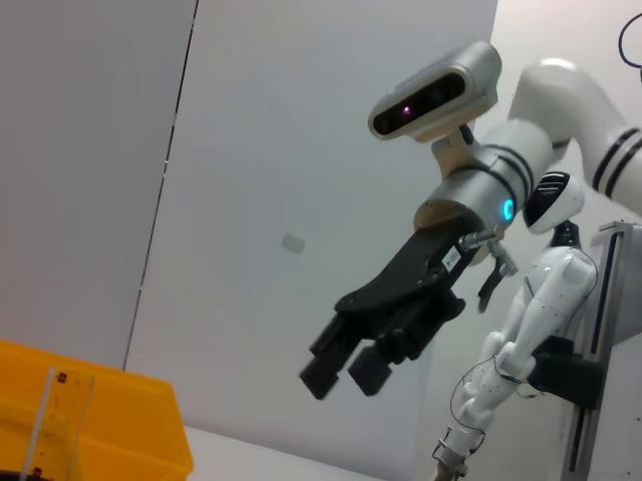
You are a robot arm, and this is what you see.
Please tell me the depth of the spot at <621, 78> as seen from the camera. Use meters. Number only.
2.50
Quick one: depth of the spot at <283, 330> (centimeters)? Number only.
80
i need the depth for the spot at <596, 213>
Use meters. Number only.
2.40
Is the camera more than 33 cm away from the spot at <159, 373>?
yes
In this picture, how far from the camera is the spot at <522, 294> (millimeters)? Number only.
2066
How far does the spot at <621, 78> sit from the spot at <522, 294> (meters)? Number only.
1.10
